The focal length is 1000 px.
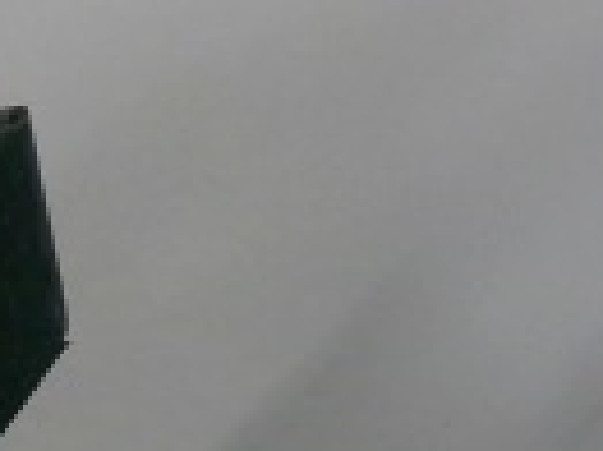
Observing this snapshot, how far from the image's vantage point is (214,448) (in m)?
0.133

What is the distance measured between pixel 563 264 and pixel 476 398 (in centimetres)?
2.3

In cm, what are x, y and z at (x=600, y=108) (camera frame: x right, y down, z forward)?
(4.5, -1.8, 14.6)

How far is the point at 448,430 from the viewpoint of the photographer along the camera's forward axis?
0.420 ft

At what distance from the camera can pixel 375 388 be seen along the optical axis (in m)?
0.132

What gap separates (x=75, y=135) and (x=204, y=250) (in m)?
0.030

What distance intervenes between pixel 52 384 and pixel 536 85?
8.1cm

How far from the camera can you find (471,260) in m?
0.138

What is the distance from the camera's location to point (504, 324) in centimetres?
13.3

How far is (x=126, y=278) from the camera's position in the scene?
0.146 meters

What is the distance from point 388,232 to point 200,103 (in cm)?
3.8

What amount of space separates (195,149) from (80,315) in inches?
1.16

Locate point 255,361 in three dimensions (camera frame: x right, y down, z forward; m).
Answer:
(-0.005, 0.018, 0.137)

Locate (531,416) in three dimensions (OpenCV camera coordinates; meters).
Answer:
(0.030, 0.025, 0.127)

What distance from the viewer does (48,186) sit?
0.510ft

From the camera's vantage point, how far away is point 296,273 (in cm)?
14.2

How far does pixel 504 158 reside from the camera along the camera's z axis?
5.70 inches
